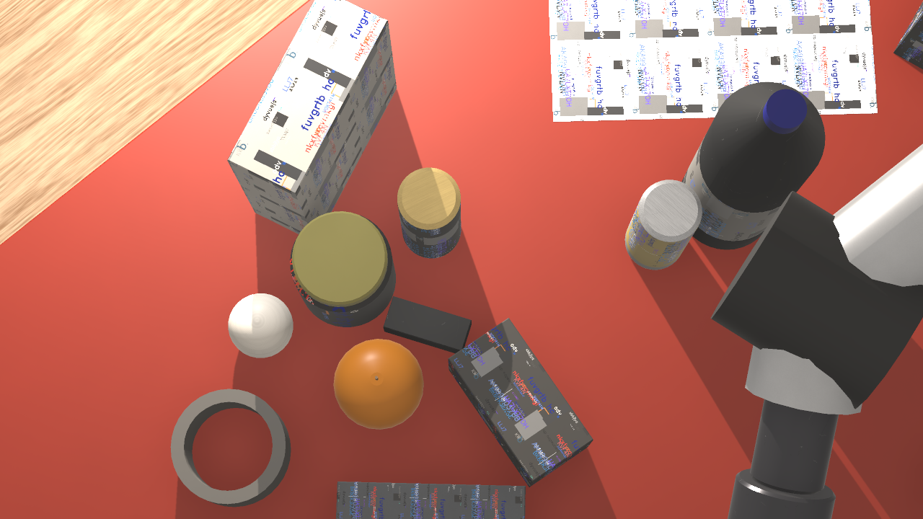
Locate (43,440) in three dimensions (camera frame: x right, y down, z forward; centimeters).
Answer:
(-36.9, 16.0, 157.7)

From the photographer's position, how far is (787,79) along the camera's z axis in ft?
5.376

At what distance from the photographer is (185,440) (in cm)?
153.5

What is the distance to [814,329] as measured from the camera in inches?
46.36

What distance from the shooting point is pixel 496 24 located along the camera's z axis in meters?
1.649

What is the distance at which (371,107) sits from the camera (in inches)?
61.47

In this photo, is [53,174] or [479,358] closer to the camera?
[479,358]

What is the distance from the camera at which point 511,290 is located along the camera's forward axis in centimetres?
160.2

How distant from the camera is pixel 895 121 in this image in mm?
1631

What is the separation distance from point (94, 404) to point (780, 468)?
2.143 ft

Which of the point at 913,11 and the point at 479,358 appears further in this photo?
the point at 913,11

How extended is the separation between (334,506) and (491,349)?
20.2cm

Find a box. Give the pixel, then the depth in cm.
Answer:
(519, 402), 150.6 cm

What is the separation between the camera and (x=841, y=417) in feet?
5.184

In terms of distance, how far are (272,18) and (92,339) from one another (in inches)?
33.23

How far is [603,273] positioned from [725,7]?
0.276 meters

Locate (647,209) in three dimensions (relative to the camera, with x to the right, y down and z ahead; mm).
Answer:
(154, -42, 1479)

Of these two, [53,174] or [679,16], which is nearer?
[679,16]
